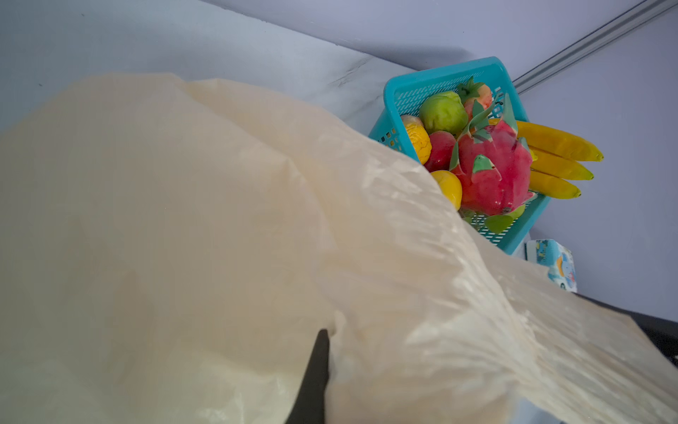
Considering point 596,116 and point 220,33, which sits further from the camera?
point 596,116

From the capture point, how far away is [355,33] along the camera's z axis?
40.9 centimetres

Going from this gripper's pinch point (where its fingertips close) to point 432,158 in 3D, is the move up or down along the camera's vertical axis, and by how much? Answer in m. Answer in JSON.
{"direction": "up", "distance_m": 0.120}

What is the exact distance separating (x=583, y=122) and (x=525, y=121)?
8.94 inches

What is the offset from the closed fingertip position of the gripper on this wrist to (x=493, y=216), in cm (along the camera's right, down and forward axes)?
(20.3, -4.1, 20.6)

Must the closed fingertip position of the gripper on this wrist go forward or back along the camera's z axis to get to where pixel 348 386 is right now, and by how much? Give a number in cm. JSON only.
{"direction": "back", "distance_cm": 2.8}

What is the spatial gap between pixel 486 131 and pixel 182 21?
15.76 inches

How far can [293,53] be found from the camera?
0.352 metres

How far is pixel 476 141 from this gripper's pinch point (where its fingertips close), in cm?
31.0

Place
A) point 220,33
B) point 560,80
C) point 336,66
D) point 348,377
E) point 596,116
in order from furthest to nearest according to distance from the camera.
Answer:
point 560,80 → point 596,116 → point 336,66 → point 220,33 → point 348,377

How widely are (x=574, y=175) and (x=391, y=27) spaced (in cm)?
37.9

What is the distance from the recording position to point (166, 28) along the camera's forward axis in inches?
10.75

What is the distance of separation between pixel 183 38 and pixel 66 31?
0.326ft

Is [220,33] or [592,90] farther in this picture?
[592,90]

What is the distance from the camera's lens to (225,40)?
11.99 inches

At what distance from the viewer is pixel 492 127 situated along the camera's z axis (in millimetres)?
318

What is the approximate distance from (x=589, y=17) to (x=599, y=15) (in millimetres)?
19

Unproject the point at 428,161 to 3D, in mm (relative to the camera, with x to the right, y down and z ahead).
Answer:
(140, -65, 350)

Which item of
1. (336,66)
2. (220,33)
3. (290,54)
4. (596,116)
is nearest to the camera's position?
(220,33)

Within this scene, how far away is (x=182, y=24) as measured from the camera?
0.282 metres

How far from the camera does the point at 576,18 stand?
46.3cm

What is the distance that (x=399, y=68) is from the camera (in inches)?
18.57

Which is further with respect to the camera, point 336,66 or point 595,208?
point 595,208

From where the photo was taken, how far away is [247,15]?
346mm

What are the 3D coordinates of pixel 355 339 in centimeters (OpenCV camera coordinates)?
(0.9, 4.9, 9.6)

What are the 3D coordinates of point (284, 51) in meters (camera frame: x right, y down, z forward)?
(-0.070, -0.213, 0.344)

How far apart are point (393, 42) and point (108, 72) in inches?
16.73
